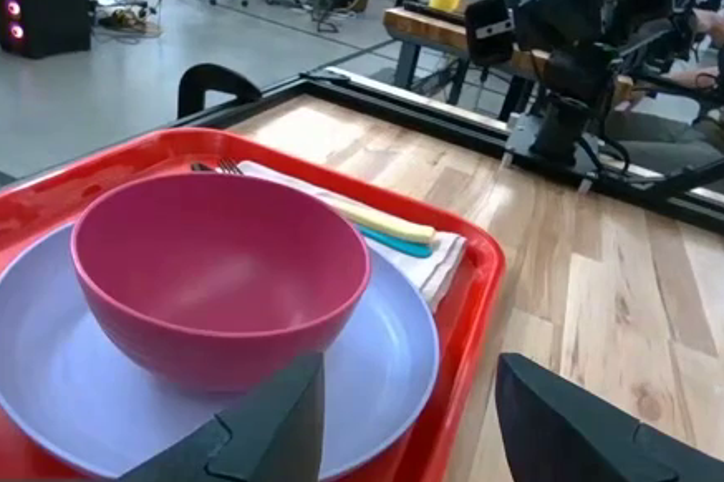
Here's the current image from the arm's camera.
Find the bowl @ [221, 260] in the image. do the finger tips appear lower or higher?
lower
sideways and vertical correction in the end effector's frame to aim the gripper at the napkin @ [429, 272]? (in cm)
right 4; down 8
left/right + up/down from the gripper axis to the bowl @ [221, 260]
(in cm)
left 10; down 4
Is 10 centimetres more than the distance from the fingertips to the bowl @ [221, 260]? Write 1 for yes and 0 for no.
0
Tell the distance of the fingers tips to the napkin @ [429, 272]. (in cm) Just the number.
33
